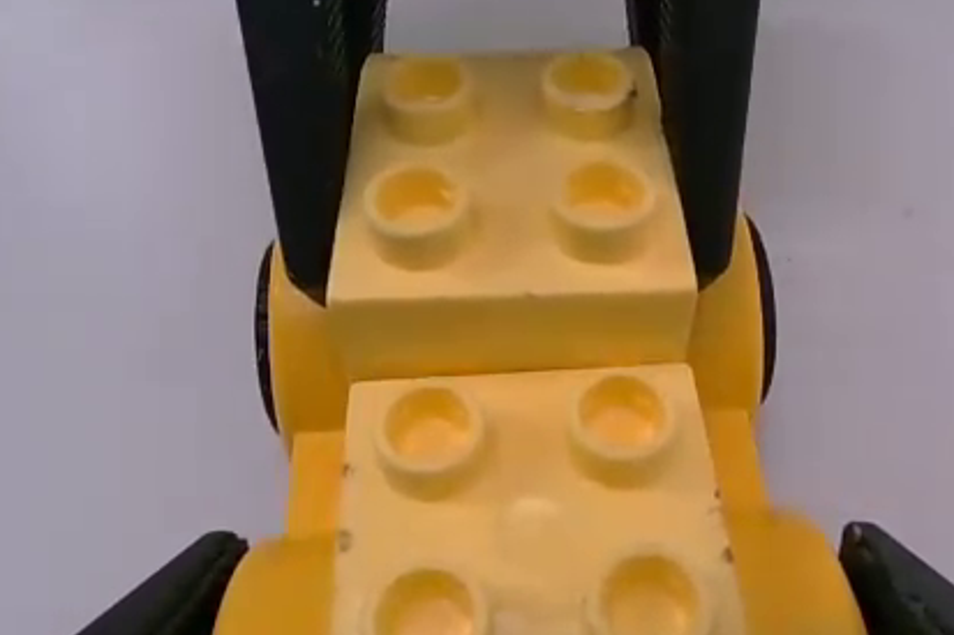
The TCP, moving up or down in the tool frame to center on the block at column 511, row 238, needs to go 0.037 m up.
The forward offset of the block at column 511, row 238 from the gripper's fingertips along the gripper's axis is 0.007 m.
